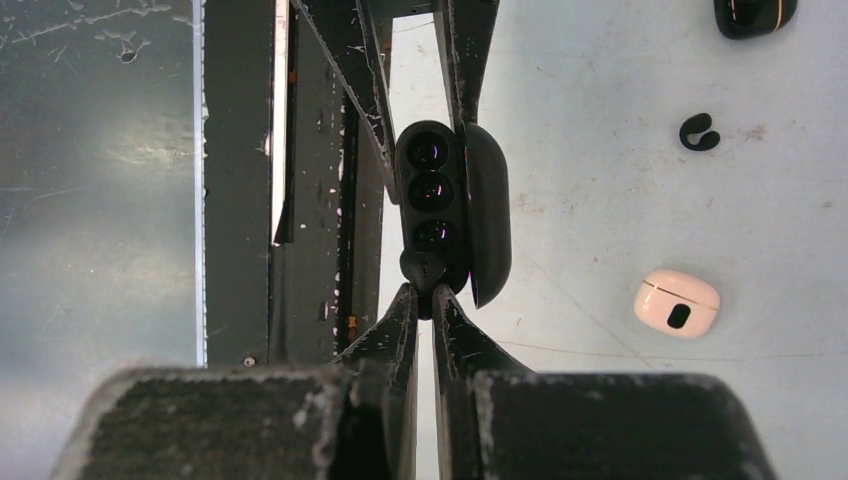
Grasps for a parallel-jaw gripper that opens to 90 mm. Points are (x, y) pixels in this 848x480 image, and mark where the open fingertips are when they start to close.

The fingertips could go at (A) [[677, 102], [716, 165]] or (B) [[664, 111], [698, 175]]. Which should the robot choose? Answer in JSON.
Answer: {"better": "A", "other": "slips"}

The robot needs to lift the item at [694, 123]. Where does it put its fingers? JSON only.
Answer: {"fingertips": [[676, 108], [719, 158]]}

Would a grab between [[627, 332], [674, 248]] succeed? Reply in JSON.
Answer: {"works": true}

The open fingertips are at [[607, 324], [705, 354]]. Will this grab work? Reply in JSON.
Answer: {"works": false, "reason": "slips"}

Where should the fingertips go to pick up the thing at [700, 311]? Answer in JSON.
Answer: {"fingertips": [[622, 285], [721, 314]]}

